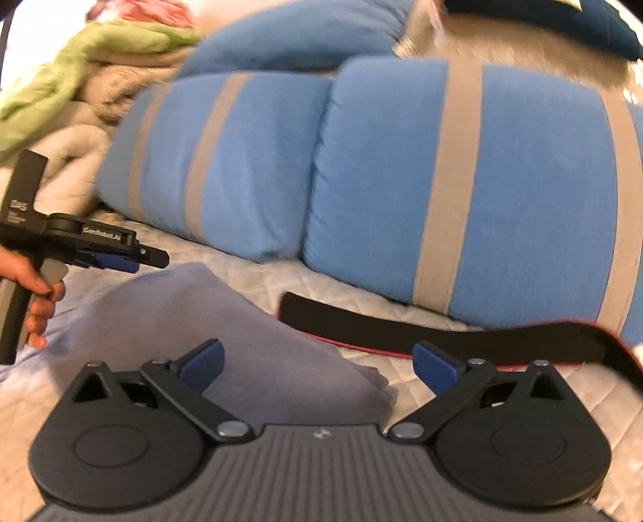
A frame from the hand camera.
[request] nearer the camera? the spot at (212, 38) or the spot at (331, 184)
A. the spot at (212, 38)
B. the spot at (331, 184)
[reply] B
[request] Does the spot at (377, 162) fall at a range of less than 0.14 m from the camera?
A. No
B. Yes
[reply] A
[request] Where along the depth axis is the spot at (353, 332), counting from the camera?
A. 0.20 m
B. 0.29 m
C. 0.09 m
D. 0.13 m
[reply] B
